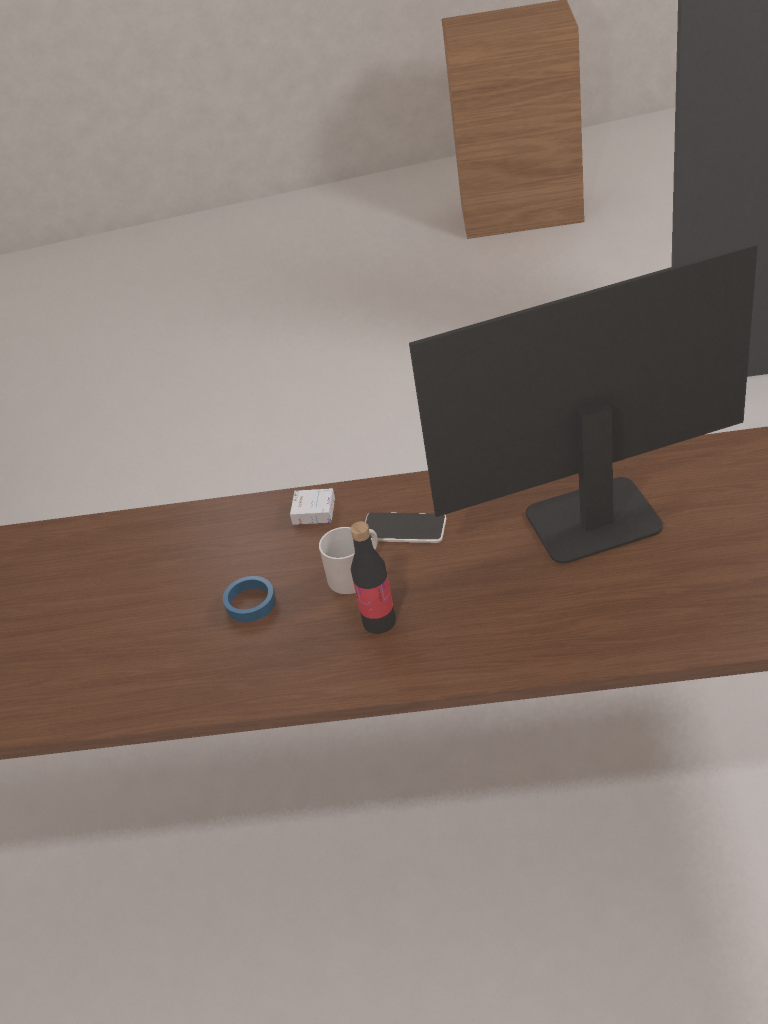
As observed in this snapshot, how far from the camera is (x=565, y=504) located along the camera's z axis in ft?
7.416

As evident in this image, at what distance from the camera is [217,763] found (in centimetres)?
270.4

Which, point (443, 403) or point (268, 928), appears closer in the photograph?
point (443, 403)

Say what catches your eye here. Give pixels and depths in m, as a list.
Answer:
- bottle (371, 583): 2.012 m
- monitor (586, 396): 2.028 m

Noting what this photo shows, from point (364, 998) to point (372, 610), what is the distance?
77.6 centimetres

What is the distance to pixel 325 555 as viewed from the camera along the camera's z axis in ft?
6.990

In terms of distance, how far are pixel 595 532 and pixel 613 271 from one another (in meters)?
2.017

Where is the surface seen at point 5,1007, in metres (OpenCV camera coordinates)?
(-0.746, 0.977, 2.336)

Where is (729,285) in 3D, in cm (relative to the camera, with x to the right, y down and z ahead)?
(57.3, -37.6, 196.6)

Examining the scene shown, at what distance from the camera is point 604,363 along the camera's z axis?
1994mm

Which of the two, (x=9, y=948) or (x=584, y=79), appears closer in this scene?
(x=9, y=948)

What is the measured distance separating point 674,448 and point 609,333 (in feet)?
1.553

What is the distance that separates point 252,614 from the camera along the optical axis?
215.1 centimetres

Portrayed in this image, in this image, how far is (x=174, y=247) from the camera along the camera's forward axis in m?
4.541

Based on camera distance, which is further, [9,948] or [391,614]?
[9,948]

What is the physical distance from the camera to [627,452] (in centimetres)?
213.9

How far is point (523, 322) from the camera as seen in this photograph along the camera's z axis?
189.3 cm

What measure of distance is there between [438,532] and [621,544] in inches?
13.49
